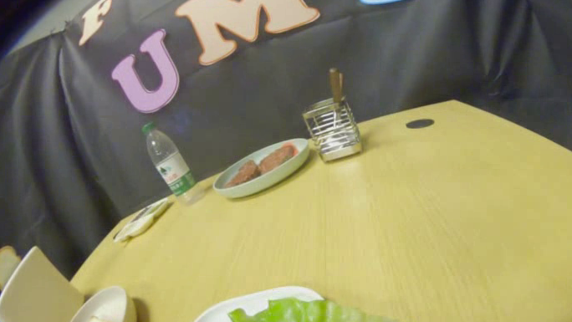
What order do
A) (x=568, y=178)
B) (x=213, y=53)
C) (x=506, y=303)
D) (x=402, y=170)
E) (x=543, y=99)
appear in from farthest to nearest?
(x=213, y=53), (x=543, y=99), (x=402, y=170), (x=568, y=178), (x=506, y=303)

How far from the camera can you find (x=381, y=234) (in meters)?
0.242

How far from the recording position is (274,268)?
263 mm

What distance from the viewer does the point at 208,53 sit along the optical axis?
0.833 m

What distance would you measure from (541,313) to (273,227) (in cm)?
31.5

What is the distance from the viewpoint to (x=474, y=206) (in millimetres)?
217

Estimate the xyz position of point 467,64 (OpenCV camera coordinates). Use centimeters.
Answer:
(46.9, -35.4, 61.6)

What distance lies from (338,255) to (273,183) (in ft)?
0.875

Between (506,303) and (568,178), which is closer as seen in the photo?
(506,303)

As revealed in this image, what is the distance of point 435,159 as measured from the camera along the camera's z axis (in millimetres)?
349

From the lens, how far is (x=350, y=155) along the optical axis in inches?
19.31

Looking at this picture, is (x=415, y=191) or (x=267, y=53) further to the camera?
(x=267, y=53)

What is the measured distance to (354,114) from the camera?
2.593 ft

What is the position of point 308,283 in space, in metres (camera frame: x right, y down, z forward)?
(0.016, 0.122, 0.218)

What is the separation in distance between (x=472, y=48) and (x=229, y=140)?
820 millimetres

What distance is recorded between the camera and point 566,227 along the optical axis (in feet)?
0.428

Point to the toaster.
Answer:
(37,304)

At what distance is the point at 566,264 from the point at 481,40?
0.766 m

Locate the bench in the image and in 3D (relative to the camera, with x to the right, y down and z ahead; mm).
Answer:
(470,249), at (144, 75, 169)
